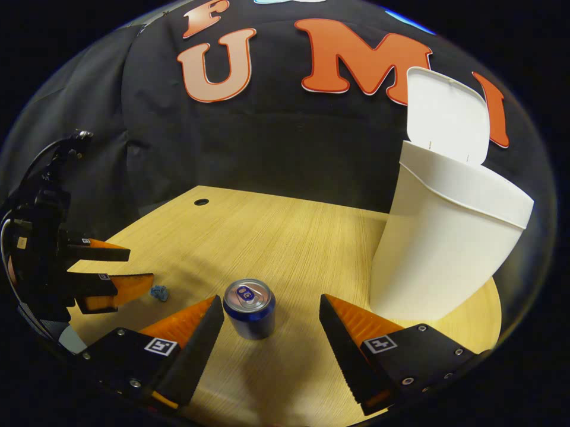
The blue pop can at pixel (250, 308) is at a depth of 17.3 cm.
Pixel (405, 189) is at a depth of 24.8 cm.
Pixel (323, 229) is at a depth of 51.2 cm.
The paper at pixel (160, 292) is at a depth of 25.3 cm.
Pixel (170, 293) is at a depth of 28.2 cm.
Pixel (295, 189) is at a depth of 68.6 cm.
